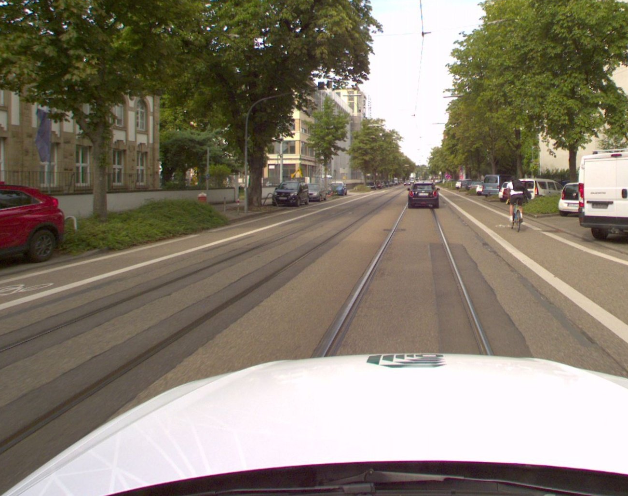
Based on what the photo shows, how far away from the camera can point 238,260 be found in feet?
31.5

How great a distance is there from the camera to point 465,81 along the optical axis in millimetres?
31661

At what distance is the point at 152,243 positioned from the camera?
1409 cm

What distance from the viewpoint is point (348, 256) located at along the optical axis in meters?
9.57

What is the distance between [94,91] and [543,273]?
12203 mm

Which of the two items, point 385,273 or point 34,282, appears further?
point 34,282

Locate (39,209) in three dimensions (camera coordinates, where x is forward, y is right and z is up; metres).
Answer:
(11.06, -5.61, 0.90)

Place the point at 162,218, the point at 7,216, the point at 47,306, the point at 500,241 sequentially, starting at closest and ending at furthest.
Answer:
the point at 47,306 → the point at 7,216 → the point at 500,241 → the point at 162,218

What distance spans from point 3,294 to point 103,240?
526 cm

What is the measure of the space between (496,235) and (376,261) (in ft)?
17.7

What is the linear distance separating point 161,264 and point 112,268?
0.96 metres

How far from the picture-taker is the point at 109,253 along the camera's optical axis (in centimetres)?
1246

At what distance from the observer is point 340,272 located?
308 inches

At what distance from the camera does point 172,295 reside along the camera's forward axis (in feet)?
22.8

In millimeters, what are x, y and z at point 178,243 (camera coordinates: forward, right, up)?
(13486, -3450, 196)

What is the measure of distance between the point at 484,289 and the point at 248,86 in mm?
23278

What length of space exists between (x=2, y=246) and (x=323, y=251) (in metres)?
6.06

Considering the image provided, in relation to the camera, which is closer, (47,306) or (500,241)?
(47,306)

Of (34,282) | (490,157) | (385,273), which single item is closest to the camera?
(385,273)

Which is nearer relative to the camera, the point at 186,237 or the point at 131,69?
the point at 131,69

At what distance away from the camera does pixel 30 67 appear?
455 inches

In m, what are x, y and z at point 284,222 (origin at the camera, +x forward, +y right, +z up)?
(18.26, -0.97, 0.99)

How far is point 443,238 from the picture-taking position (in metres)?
12.2
